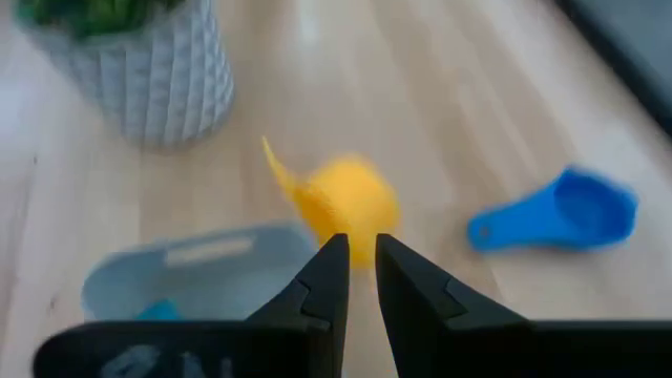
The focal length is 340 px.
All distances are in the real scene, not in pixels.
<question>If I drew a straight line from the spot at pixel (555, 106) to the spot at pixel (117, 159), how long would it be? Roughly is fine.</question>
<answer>46 cm</answer>
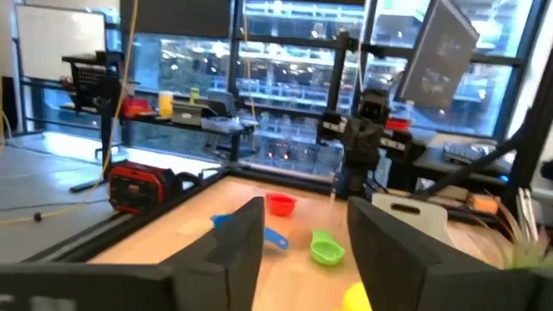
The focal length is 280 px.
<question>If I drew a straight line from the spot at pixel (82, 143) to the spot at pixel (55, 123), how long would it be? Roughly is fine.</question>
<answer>47 cm</answer>
